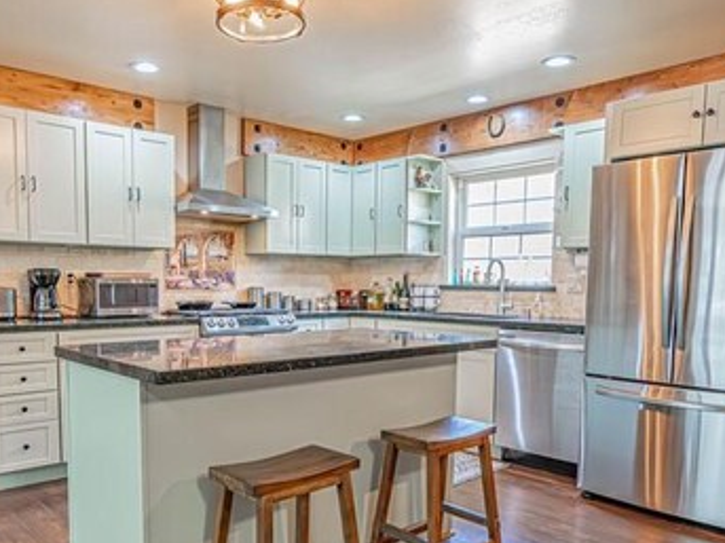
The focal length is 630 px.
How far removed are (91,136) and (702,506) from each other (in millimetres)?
4104

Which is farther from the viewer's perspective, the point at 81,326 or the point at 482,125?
the point at 482,125

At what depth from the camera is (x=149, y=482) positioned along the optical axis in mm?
1860

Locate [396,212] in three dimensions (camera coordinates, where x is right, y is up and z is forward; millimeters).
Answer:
(269, 481, 5441)

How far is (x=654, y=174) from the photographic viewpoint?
3.37 m

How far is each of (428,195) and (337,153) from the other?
3.61 ft

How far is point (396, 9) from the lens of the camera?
3.25 meters

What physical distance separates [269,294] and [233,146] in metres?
1.28

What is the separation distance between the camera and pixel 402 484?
8.85 ft

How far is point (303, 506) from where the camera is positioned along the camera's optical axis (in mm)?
2062

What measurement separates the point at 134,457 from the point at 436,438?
1.07m

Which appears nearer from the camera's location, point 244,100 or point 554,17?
point 554,17

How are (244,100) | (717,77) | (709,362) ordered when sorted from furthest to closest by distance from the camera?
(244,100), (717,77), (709,362)

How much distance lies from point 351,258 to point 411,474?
3566 millimetres

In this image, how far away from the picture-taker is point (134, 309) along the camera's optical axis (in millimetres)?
4235

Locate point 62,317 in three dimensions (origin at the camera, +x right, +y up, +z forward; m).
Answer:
(-1.91, -0.30, 3.83)

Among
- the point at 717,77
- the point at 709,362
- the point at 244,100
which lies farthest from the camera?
the point at 244,100

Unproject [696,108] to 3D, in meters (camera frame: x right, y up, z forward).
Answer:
(1.65, 0.79, 3.36)

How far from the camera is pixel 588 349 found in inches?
142

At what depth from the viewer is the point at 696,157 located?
10.7 ft

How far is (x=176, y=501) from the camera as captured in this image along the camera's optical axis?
1.93 metres

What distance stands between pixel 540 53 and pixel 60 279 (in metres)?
3.36

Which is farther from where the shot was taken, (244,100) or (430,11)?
(244,100)
